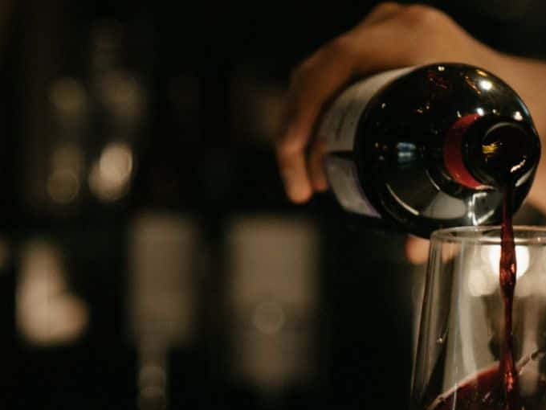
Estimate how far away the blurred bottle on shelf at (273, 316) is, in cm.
284.1
